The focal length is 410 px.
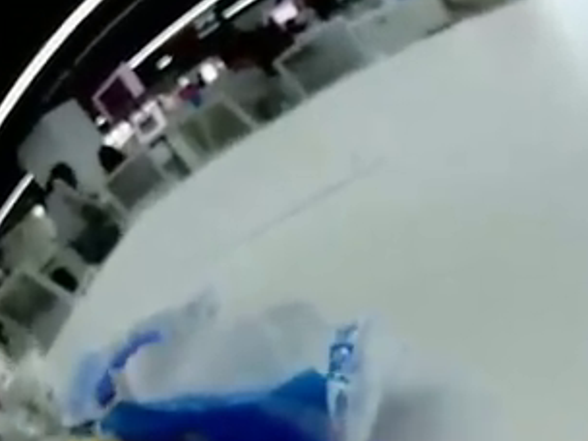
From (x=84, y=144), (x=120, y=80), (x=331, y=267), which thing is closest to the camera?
(x=331, y=267)

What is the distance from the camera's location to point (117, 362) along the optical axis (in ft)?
1.266

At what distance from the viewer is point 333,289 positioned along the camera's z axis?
0.283 metres

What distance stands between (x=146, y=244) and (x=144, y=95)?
112.17 inches

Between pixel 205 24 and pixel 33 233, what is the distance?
116.89 inches

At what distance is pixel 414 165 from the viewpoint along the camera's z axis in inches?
14.31

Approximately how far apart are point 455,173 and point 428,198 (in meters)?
0.034

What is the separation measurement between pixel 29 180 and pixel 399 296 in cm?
582.1

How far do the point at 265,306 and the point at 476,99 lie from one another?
12.34 inches

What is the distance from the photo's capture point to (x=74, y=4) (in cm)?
329.0

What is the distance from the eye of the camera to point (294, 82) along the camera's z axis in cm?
217.0

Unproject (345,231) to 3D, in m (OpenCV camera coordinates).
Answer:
(0.043, 0.009, 0.343)

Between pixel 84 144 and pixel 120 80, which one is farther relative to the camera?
pixel 84 144

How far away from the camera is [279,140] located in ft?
2.560

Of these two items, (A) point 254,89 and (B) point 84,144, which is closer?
(A) point 254,89

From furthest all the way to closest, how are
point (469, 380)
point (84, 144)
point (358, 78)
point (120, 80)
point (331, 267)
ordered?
point (84, 144) → point (120, 80) → point (358, 78) → point (331, 267) → point (469, 380)

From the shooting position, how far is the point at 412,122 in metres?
0.456

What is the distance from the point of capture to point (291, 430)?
13.1 centimetres

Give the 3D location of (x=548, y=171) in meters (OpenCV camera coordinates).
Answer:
(0.172, -0.039, 0.242)

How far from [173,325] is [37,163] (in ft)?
18.384

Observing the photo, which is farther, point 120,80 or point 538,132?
point 120,80

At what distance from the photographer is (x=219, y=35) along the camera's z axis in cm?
304.9

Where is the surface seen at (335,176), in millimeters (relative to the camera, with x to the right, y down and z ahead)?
(46, -49, 453)
